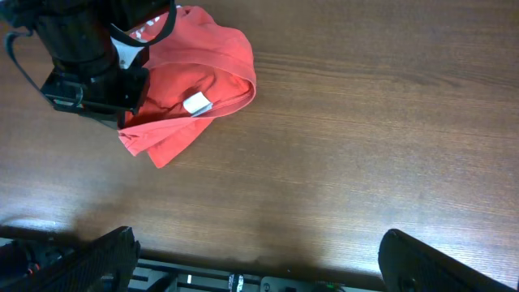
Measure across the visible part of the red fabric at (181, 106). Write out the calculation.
Actual size: about 23.4 cm
Opposite edges: (150, 158), (228, 28)
Apparent size = sqrt((228 - 150)^2 + (158 - 28)^2) = 152 px
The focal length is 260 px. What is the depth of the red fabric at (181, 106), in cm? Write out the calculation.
Distance from the camera = focal length * actual size / apparent size = 260 * 23.4 / 152 = 40.0 cm
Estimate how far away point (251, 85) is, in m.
0.400
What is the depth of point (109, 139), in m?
0.463
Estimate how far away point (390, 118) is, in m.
0.418
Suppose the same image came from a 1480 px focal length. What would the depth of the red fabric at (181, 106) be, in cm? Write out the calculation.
Distance from the camera = focal length * actual size / apparent size = 1480 * 23.4 / 152 = 227.8 cm
